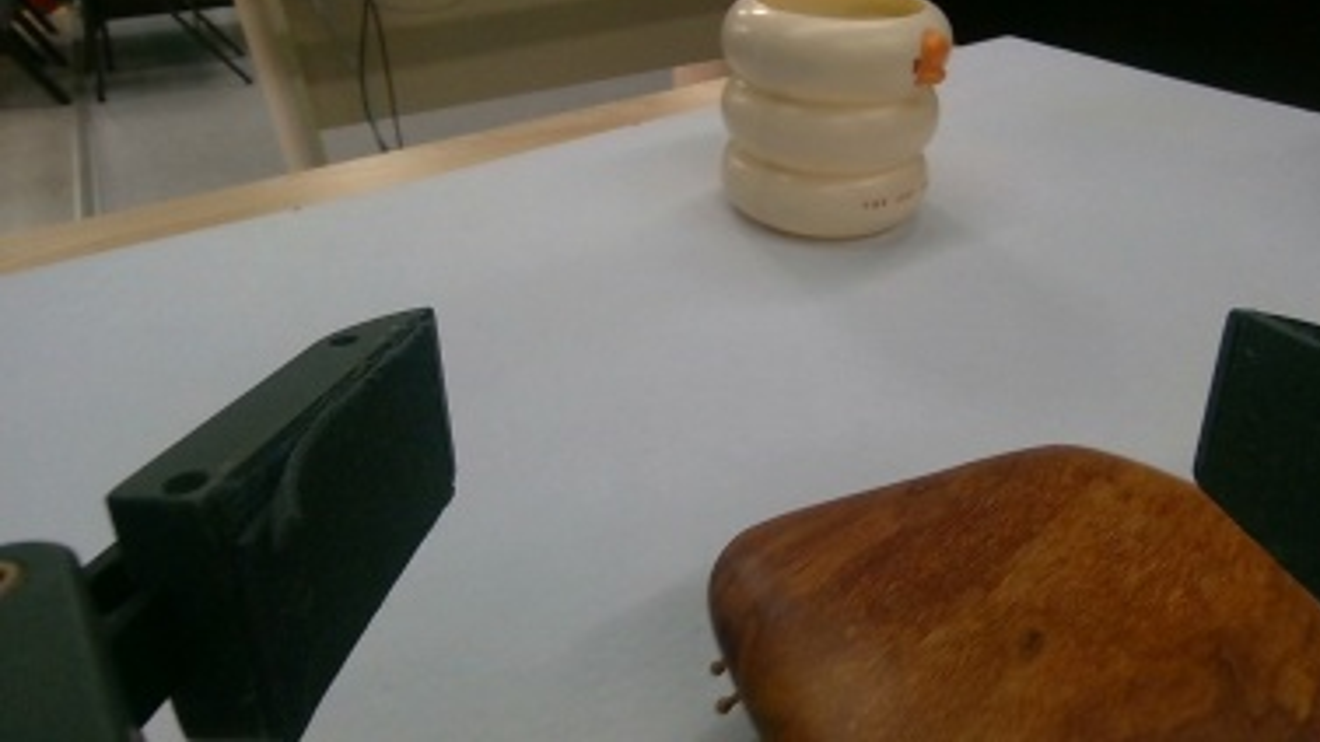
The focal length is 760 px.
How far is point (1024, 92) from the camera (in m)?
0.55
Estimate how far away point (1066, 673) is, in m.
0.13
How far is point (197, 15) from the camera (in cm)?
279.4
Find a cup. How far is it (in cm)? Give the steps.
Location: (831, 103)
Endpoints: (723, 112), (936, 112)
Size in pixels = 936 - 723 = 213 px
Real size ~ 9.7 cm
Depth = focal length * real size / size in pixels = 760 * 9.7 / 213 = 34.6 cm
